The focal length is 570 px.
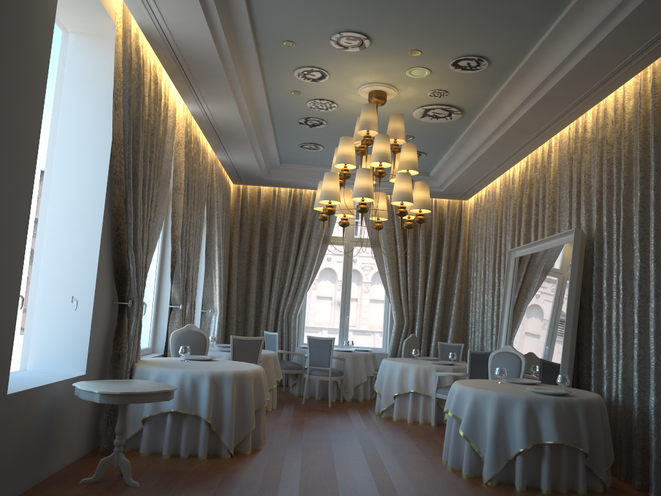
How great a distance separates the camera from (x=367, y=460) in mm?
5887

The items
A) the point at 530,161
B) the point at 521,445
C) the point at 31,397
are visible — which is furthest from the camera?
the point at 530,161

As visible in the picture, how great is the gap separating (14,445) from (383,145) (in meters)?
4.62

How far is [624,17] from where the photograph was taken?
4779 millimetres

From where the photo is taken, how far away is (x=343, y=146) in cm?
680

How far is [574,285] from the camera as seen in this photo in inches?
255

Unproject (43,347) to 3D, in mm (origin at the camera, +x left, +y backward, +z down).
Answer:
(2653, -5294, 916)

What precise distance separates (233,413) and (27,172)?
9.81 ft

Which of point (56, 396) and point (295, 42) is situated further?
point (295, 42)

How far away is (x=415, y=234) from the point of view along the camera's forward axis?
39.9 ft

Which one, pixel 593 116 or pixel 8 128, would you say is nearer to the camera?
pixel 8 128

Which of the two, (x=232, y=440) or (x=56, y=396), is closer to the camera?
(x=56, y=396)

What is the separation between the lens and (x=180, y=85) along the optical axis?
22.4ft

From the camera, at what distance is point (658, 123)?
559cm

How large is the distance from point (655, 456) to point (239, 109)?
20.0 ft

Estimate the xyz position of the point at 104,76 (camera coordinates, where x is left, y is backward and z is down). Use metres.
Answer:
(2.21, -5.62, -1.68)

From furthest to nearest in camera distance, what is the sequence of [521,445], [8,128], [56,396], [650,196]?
[650,196] > [521,445] > [56,396] > [8,128]

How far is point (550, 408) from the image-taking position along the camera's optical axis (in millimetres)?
5216

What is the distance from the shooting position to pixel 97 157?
552 cm

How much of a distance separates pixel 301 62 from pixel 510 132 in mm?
3038

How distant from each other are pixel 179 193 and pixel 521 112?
15.1 feet

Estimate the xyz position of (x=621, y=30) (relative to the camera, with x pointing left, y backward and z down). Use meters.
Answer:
(-2.53, -4.98, -1.89)

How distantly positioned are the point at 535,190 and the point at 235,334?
6377 mm
